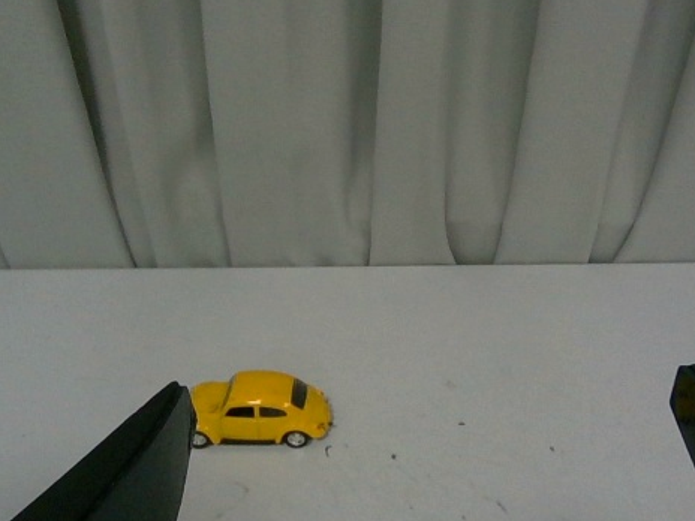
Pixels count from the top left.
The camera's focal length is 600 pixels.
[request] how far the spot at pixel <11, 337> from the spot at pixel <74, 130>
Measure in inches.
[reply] 7.8 in
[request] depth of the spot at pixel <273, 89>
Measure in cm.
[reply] 45.8 cm
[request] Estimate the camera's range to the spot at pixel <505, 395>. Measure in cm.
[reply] 46.1 cm
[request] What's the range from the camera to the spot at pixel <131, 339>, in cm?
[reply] 53.4 cm
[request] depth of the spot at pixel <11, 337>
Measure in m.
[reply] 0.540 m
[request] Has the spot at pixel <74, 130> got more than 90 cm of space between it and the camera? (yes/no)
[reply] no
